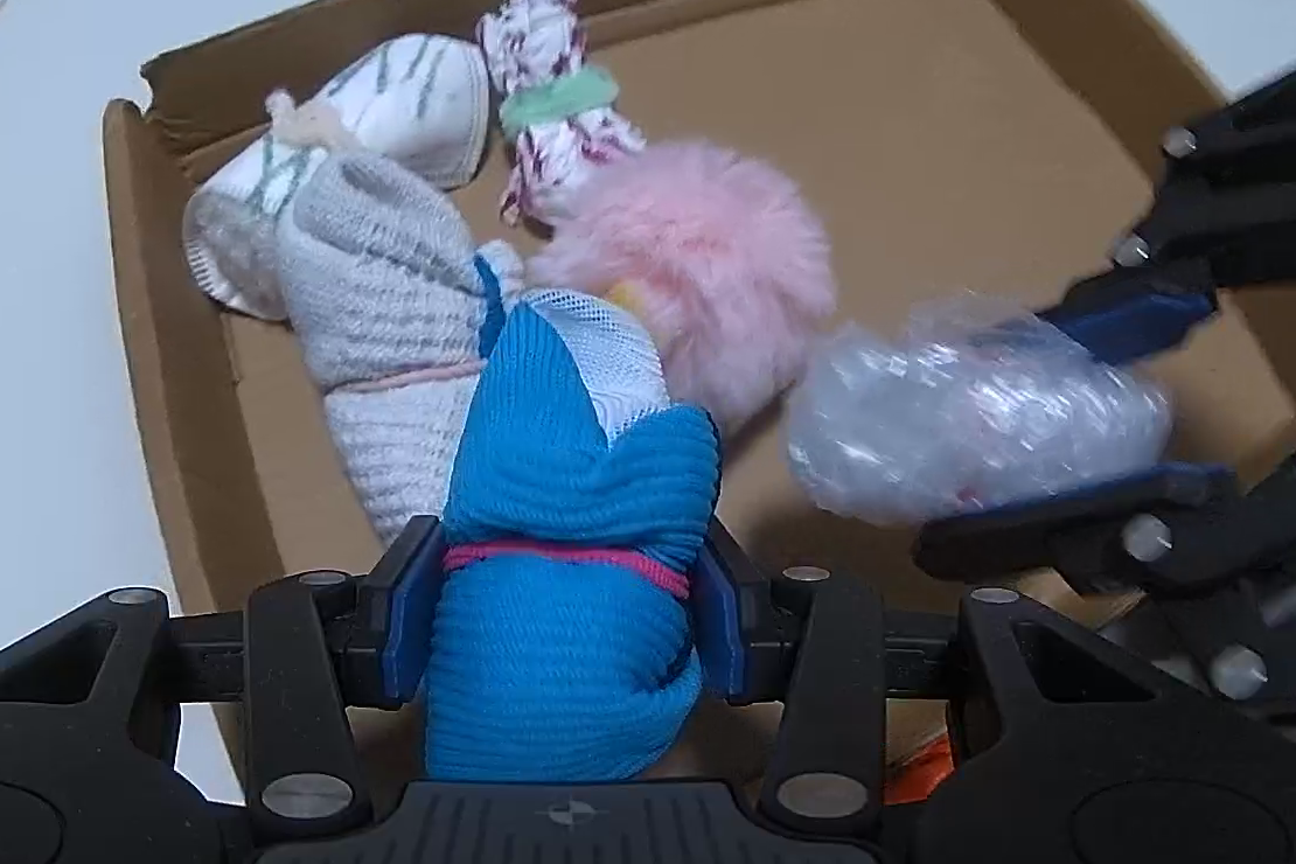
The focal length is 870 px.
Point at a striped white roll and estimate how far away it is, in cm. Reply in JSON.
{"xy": [398, 109], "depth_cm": 22.2}
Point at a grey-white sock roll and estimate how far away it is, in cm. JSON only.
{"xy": [387, 307], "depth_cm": 17.9}
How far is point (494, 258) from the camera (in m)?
0.18
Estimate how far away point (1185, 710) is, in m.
0.06
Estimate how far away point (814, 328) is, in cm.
19.2
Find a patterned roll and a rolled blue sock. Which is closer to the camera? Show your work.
Patterned roll: at (562, 97), depth ~ 22.7 cm
Rolled blue sock: at (573, 471), depth ~ 12.7 cm
Comparison: 12.7 < 22.7
Closer: rolled blue sock
